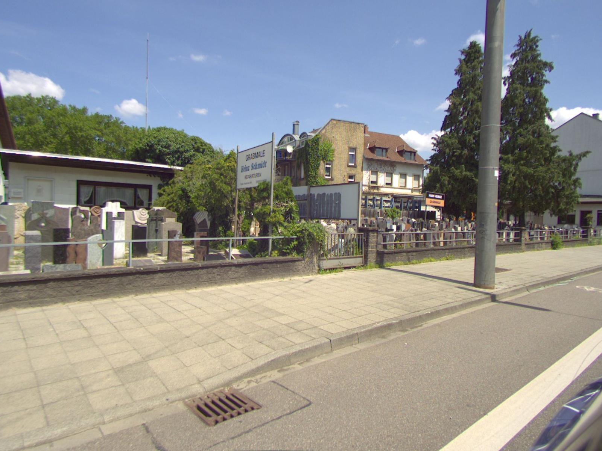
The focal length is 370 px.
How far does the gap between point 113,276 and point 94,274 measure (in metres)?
0.26

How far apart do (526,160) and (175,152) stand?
2477 cm

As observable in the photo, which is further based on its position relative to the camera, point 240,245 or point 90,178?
point 90,178

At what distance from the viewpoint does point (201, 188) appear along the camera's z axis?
39.8 ft

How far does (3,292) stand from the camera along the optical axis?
4.57 meters

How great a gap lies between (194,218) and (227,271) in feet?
12.9

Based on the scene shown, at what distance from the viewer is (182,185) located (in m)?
13.8

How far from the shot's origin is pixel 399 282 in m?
8.05

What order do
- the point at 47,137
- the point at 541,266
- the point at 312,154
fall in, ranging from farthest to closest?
the point at 47,137 → the point at 312,154 → the point at 541,266

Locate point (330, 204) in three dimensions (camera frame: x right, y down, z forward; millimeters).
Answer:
(846, -604, 11063)

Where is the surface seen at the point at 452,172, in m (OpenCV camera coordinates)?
(12.98, -4.39, 33.20)

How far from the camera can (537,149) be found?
93.0 ft

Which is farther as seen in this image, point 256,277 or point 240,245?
point 240,245

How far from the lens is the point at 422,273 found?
930cm

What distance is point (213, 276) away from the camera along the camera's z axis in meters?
6.69

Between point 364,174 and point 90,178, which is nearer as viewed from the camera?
point 90,178

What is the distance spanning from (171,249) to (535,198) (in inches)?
1146

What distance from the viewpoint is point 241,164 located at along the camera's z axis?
10.2 m

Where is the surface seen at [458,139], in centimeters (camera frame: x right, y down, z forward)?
(1315, -697, 3230)

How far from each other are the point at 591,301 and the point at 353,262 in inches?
185

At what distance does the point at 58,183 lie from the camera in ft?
46.8

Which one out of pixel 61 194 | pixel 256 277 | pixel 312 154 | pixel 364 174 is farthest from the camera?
pixel 364 174

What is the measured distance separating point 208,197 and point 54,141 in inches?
2995
